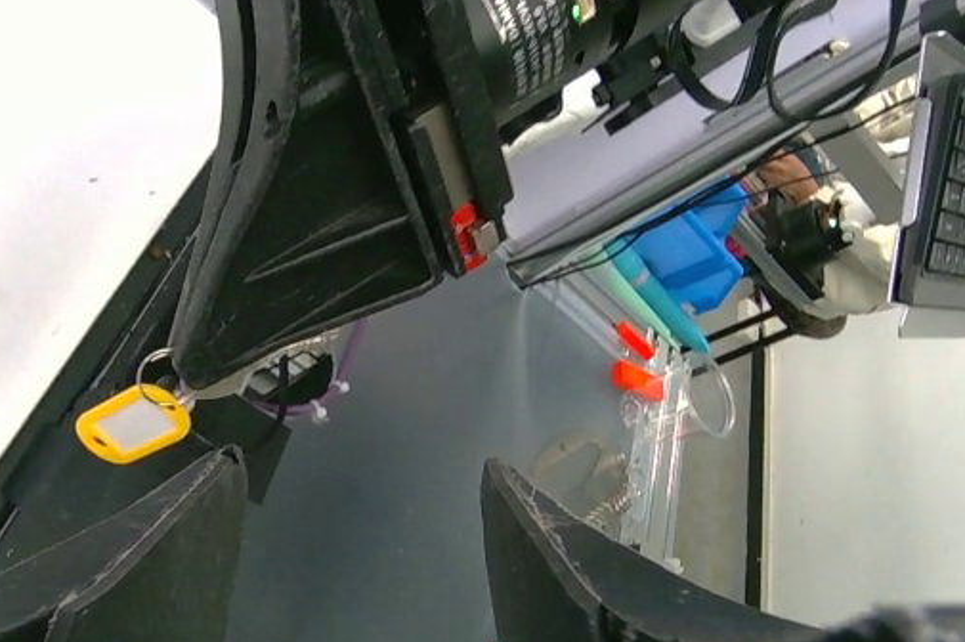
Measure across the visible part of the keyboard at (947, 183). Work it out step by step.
True span ≈ 15.6 cm
Endpoints: (947, 77), (947, 306)
Apparent span = 306 - 77 = 229 px
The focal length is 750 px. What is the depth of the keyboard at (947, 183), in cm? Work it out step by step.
Distance = focal length * true span / apparent span = 750 * 15.6 / 229 = 51.1 cm
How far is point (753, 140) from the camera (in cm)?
59.5
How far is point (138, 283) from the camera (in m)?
0.528
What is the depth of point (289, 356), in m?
0.584
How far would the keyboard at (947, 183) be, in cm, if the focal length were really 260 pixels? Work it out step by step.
Distance = focal length * true span / apparent span = 260 * 15.6 / 229 = 17.7 cm
